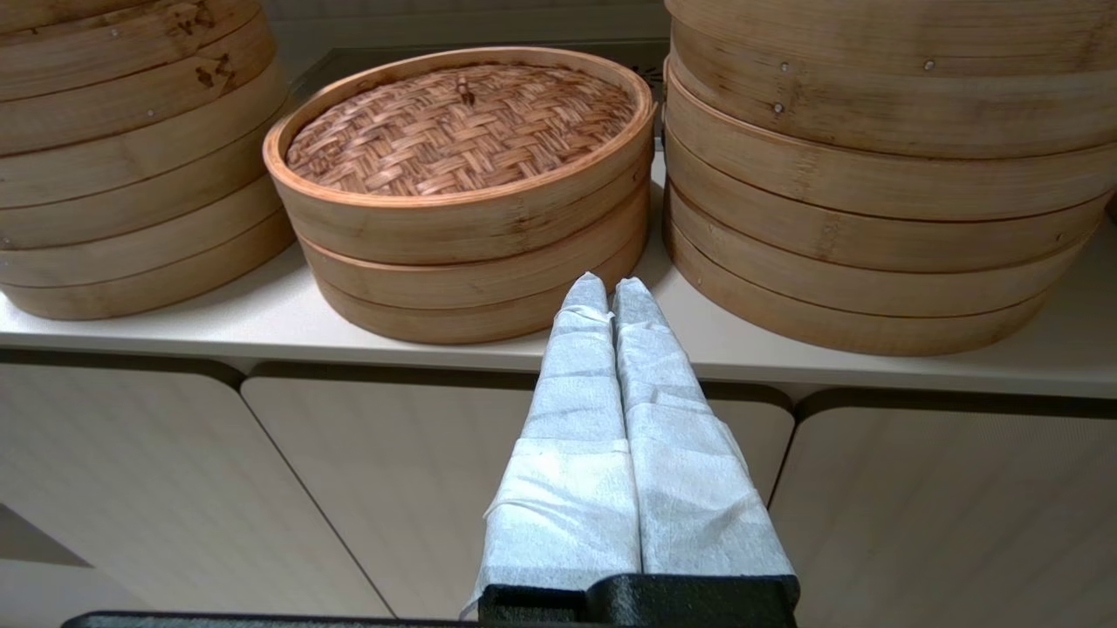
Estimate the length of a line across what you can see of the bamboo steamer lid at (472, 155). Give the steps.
Actual size ≈ 23.7 cm
Opposite edges: (275, 181), (651, 132)
Apparent size = sqrt((651 - 275)^2 + (181 - 132)^2) = 379 px
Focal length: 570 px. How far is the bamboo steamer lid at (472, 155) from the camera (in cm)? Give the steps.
Depth = focal length * actual size / apparent size = 570 * 23.7 / 379 = 35.6 cm
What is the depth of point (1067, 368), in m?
0.329
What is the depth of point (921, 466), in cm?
39.5
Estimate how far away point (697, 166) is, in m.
0.345
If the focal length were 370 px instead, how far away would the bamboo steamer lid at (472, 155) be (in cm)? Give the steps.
Depth = focal length * actual size / apparent size = 370 * 23.7 / 379 = 23.1 cm
